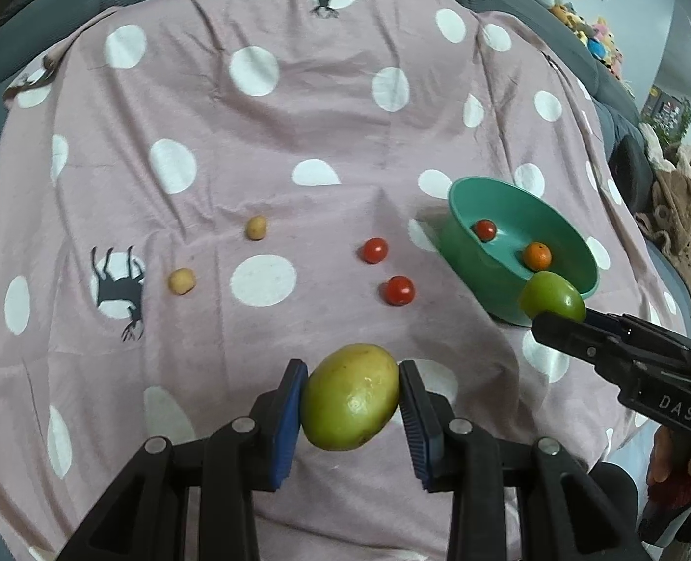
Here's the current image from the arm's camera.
Question: Does the pink dotted cloth @ (277,135) appear deeper in the image than the yellow-green fruit @ (350,397)?
(A) No
(B) Yes
Answer: (B) Yes

Question: What's nearer the camera in this picture, point (463,69) or point (289,235)?
(A) point (289,235)
(B) point (463,69)
Answer: (A) point (289,235)

Question: Depth reading at point (288,269)?
(A) 12 inches
(B) 4 inches
(C) 20 inches
(D) 7 inches
Answer: (A) 12 inches

Question: what is distance of point (344,171) to the camera
(A) 28 inches
(B) 17 inches
Answer: (B) 17 inches

Question: Depth estimate for point (423,148), please.
(A) 8 inches
(B) 12 inches
(C) 18 inches
(D) 27 inches
Answer: (C) 18 inches

Question: Point (371,47) from the yellow-green fruit @ (350,397), distance?
(A) 27 inches
(B) 17 inches
Answer: (B) 17 inches

Question: Measure how far point (288,269) and point (423,148) are from each other.
(A) 27 inches
(B) 6 inches
(C) 58 inches
(D) 13 inches
Answer: (D) 13 inches

Question: Can you tell how far point (197,208) is from the camera?
(A) 8 inches
(B) 12 inches
(C) 5 inches
Answer: (B) 12 inches

